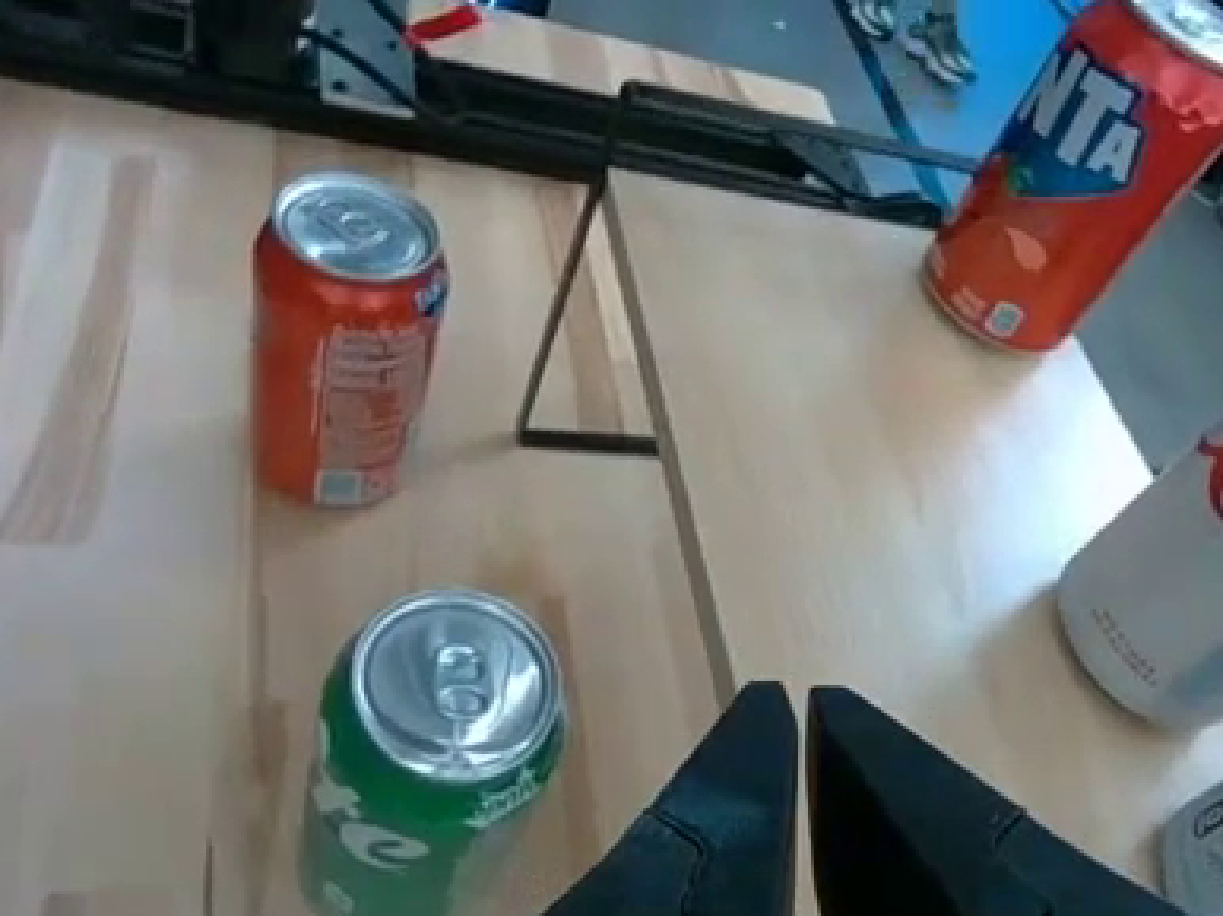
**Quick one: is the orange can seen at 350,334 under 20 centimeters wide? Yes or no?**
yes

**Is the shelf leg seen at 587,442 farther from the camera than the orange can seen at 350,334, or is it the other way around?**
shelf leg

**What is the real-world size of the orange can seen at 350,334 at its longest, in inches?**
5

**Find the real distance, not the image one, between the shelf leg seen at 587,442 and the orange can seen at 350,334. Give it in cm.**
16

